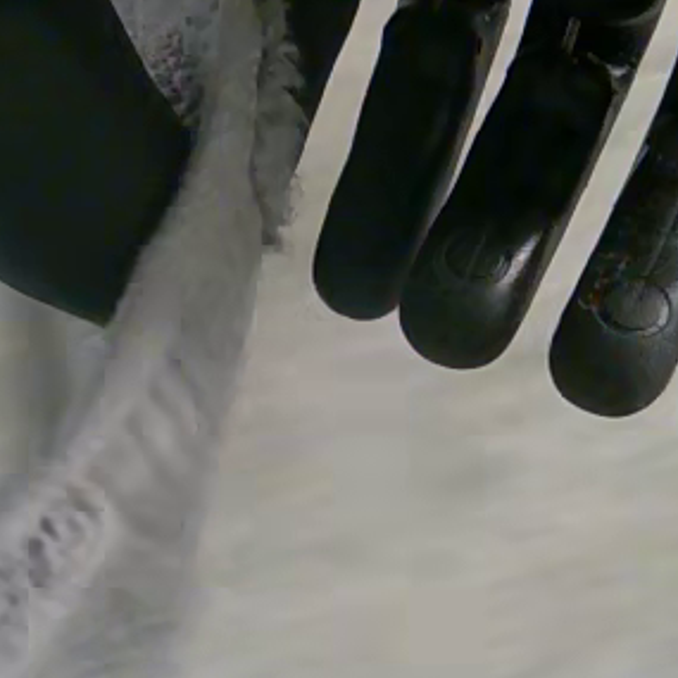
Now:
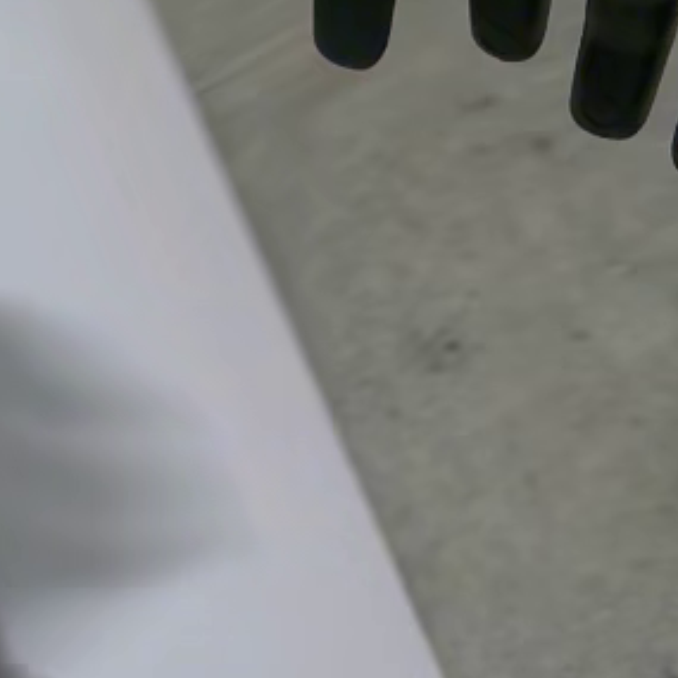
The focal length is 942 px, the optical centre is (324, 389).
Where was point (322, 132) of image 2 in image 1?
out of view
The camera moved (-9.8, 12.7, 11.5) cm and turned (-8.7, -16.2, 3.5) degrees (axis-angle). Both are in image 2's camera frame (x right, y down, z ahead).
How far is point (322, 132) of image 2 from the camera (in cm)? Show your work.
Match in image 1: out of view, so can't triangulate
Depth ≈ 53.9 cm
